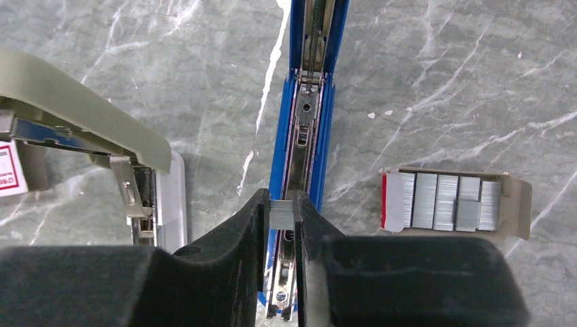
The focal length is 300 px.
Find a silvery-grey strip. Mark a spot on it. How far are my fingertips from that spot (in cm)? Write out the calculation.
Where the fingertips would meet: pixel (282, 199), depth ≈ 14.9 cm
Silvery-grey strip: pixel (425, 184), depth ≈ 18.4 cm
Ahead = object depth - fingertip depth = 18.4 - 14.9 = 3.5 cm
Right of the fingertips ≈ 8.8 cm
Down from the fingertips ≈ -0.5 cm
Distance = √(ahead² + right² + down²) = √(3.5² + 8.8² + (-0.5)²) = 9.5 cm
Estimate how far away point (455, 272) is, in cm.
3.2
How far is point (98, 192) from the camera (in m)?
0.20
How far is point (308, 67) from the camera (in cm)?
15.0
